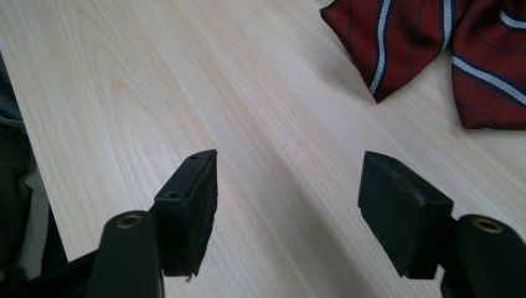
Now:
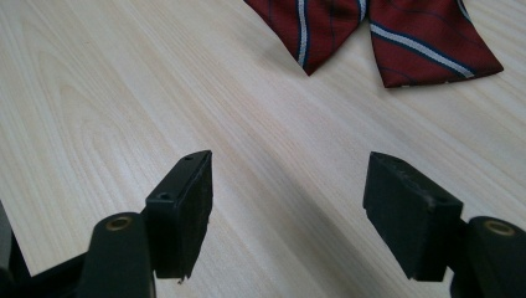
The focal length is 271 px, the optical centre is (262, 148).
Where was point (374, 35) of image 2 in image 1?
[455, 68]
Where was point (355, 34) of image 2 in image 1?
[433, 64]
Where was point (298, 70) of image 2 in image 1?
[366, 95]
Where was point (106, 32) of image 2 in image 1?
[162, 30]
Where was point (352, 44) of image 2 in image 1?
[428, 74]
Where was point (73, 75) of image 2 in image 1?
[126, 71]
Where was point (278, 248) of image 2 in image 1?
[333, 286]
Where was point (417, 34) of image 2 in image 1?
[507, 74]
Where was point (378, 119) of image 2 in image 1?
[451, 160]
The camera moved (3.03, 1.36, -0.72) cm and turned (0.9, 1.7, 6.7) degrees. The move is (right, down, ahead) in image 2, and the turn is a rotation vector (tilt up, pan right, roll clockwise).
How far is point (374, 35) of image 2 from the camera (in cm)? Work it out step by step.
In image 1: (455, 68)
Lens distortion: small
Without the rotation = (455, 68) rotated by (-0.9, -1.7, -6.7) degrees = (432, 53)
Parallax in x = 432 - 374 = 58 px
Pixels from centre = 432 - 262 = 170 px
Depth = (focal length × move right - pixels from centre × move ahead) / parallax = (271 × 3.03 - 170 × (-0.72)) / 58 = (821.13 - (-122.4)) / 58 = 943.53 / 58 = 16.3 cm
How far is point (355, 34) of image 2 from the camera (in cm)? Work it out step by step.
In image 1: (433, 64)
Lens distortion: small
Without the rotation = (433, 64) rotated by (-0.9, -1.7, -6.7) degrees = (411, 52)
Parallax in x = 411 - 355 = 56 px
Pixels from centre = 411 - 262 = 149 px
Depth = (focal length × move right - pixels from centre × move ahead) / parallax = (271 × 3.03 - 149 × (-0.72)) / 56 = (821.13 - (-107.28)) / 56 = 928.41 / 56 = 16.6 cm
